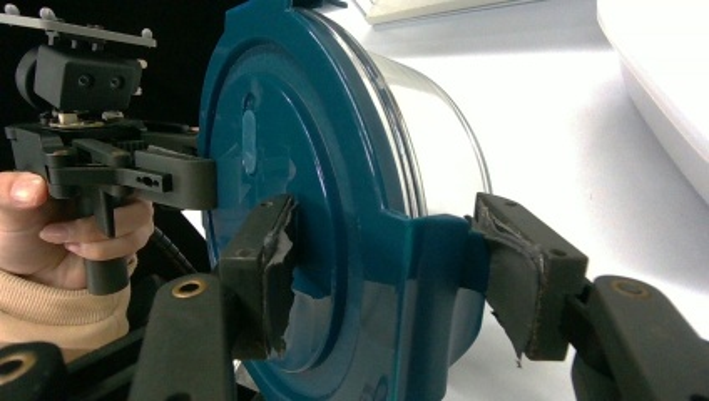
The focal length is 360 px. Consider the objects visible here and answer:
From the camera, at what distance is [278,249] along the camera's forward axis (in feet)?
0.242

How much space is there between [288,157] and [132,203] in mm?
181

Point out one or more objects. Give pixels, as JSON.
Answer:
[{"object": "wall", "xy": [443, 126]}]

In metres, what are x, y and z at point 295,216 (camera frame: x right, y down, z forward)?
(-0.014, 0.004, 0.088)

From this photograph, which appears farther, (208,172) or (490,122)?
(490,122)

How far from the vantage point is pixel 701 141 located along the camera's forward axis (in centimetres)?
10.6

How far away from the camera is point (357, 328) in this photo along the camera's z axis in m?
0.082

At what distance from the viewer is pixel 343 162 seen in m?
0.076

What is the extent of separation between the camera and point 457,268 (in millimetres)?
73

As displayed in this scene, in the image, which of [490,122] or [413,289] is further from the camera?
[490,122]

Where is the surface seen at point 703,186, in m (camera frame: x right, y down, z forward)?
(0.139, -0.006, 0.144)

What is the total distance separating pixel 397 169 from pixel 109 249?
22.8 cm

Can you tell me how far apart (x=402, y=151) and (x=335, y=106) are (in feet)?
0.056

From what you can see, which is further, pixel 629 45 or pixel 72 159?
pixel 72 159

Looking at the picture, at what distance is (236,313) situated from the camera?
0.208ft

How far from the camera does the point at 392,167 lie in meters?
0.071

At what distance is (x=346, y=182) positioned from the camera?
76 mm

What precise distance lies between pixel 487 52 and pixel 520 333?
24.3 cm
